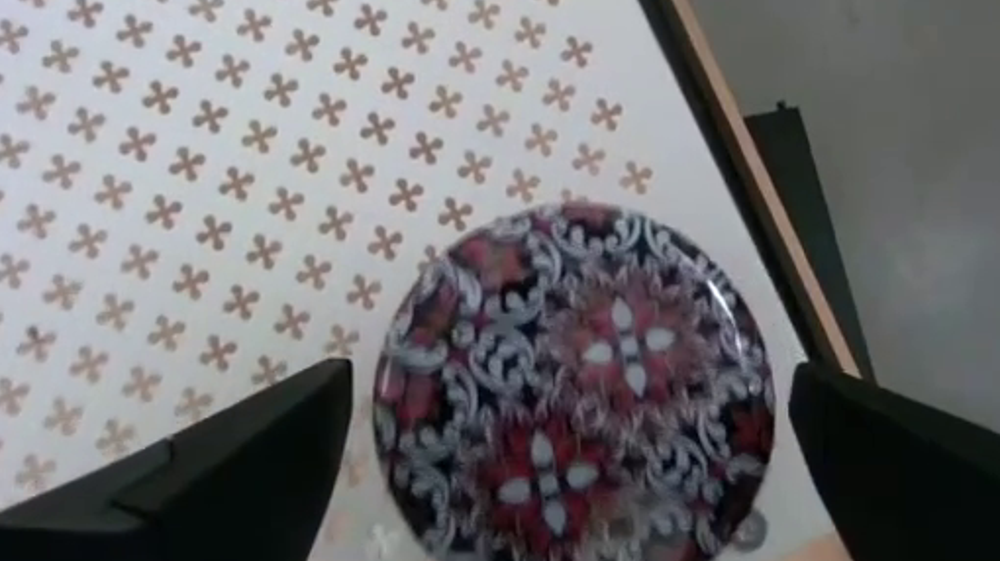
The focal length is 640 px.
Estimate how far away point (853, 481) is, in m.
0.090
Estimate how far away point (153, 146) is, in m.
0.136
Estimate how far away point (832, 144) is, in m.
1.007
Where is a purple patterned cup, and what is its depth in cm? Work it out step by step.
Position in the image: (569, 430)
Opposite edges: (395, 499), (754, 319)
Span in pixels = √((754 − 395)² + (499 − 319)²) = 402 px
Actual span ≈ 6.1 cm
Distance from the camera = focal length × actual span / span in pixels = 640 × 6.1 / 402 = 9.7 cm
